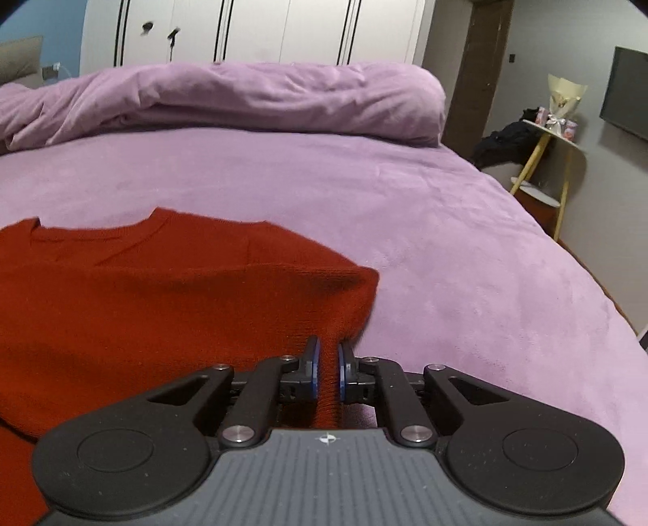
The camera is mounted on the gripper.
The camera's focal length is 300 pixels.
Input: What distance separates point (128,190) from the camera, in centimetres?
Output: 28.9 cm.
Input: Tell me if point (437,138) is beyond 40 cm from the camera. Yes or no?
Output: Yes.
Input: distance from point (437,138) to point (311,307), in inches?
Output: 27.0 in.
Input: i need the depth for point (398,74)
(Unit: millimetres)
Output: 607 mm.
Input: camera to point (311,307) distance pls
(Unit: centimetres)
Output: 15.5 cm.
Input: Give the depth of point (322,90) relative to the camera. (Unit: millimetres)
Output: 608 mm.
